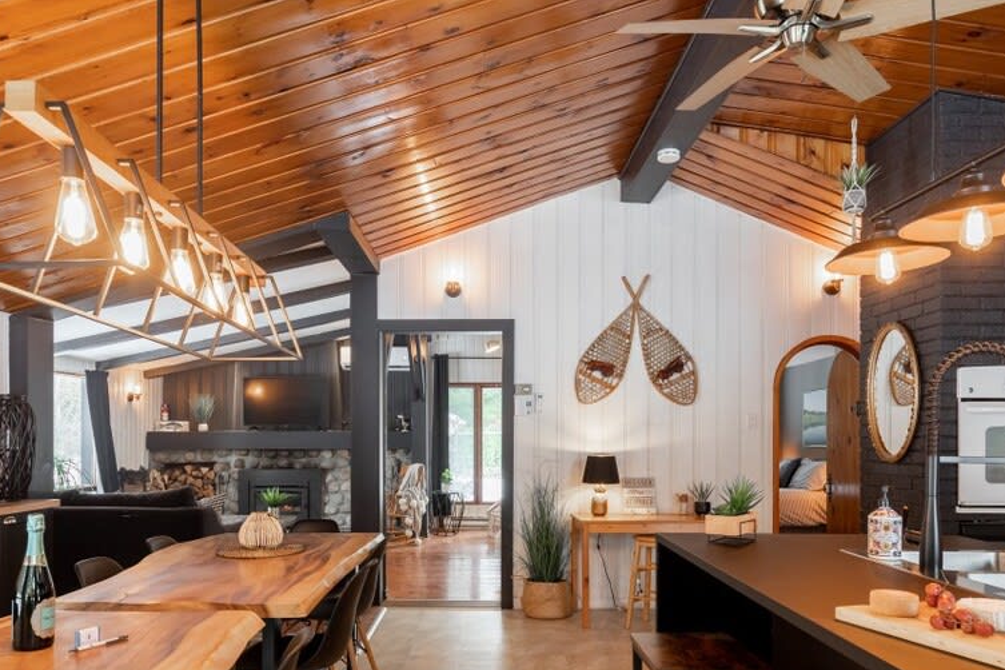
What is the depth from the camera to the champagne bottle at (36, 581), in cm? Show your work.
Opposite edges: (33, 513), (32, 651)
Physical size parallel to the image plane ≈ 30.9 cm
Size in pixels = √((33 − 32)² + (651 − 513)²) = 138 px
Focal length ≈ 780 px
Depth = focal length × physical size / size in pixels = 780 × 30.9 / 138 = 174.7 cm
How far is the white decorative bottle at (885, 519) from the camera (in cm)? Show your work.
Opposite edges: (885, 486), (885, 560)
Physical size parallel to the image plane ≈ 23.1 cm
Size in pixels = 560 − 486 = 74 px
Depth = focal length × physical size / size in pixels = 780 × 23.1 / 74 = 243.5 cm
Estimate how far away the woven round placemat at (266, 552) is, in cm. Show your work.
Opposite edges: (216, 554), (306, 549)
Physical size parallel to the image plane ≈ 37.9 cm
Size in pixels = √((306 − 216)² + (554 − 549)²) = 90 px
Depth = focal length × physical size / size in pixels = 780 × 37.9 / 90 = 328.5 cm
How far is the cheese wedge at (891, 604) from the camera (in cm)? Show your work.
Opposite edges: (868, 601), (920, 605)
Physical size parallel to the image plane ≈ 10.7 cm
Size in pixels = √((920 − 868)² + (605 − 601)²) = 52 px
Depth = focal length × physical size / size in pixels = 780 × 10.7 / 52 = 160.5 cm
